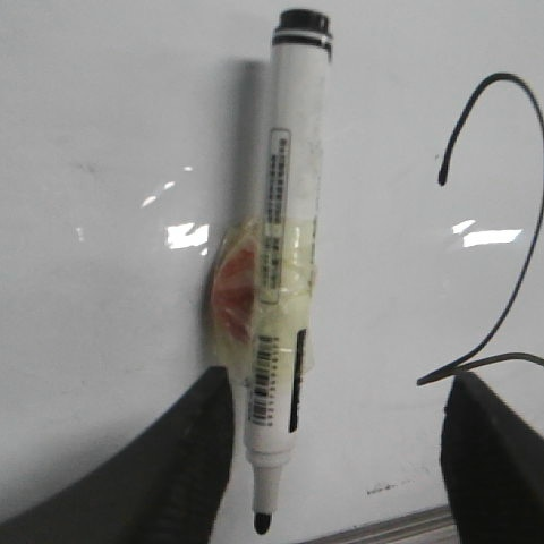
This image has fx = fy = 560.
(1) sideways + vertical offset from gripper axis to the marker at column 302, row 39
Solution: left by 9 mm; up by 72 mm
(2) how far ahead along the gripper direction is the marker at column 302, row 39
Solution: ~42 mm
